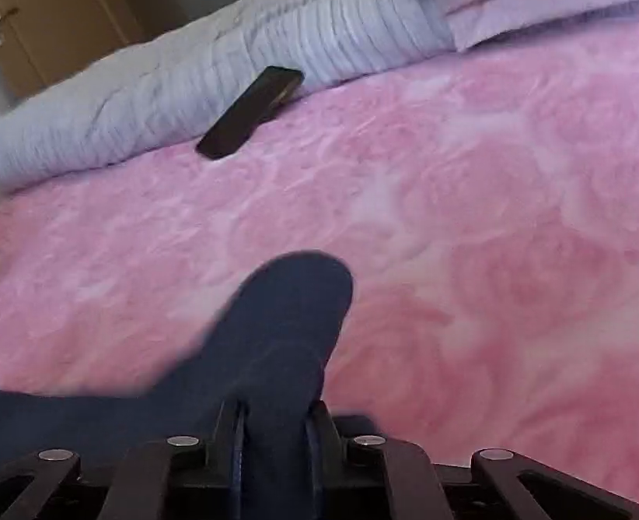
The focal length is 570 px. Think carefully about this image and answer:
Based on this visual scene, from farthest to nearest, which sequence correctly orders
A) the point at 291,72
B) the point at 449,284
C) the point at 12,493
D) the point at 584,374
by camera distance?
1. the point at 291,72
2. the point at 449,284
3. the point at 584,374
4. the point at 12,493

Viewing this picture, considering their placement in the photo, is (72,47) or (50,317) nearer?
(50,317)

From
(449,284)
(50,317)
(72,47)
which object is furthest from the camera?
(72,47)

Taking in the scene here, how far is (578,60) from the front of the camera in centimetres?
50.3

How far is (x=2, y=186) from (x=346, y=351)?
3.028 feet

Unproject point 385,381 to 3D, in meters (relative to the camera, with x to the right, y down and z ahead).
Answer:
(0.032, 0.057, 0.269)

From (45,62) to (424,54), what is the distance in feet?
5.96

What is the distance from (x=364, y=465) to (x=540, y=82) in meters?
0.49

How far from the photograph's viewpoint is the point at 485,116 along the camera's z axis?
0.48 m

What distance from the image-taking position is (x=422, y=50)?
0.67 metres

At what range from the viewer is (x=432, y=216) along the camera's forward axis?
379mm

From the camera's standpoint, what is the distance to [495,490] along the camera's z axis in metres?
0.08

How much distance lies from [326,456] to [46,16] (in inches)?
93.64

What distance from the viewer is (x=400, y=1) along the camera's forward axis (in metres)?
0.65

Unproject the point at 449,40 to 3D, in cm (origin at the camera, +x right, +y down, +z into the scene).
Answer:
(16.1, -26.4, 65.5)

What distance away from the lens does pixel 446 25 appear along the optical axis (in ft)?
2.12

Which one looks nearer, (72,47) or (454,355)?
(454,355)

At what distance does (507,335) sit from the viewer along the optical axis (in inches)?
10.29

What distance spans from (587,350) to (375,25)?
0.55 meters

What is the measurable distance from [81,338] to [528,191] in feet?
1.17

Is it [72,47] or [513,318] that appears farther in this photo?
[72,47]

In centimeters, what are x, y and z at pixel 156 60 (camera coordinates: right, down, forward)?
(-25.3, -31.9, 85.7)

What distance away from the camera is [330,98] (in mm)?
673
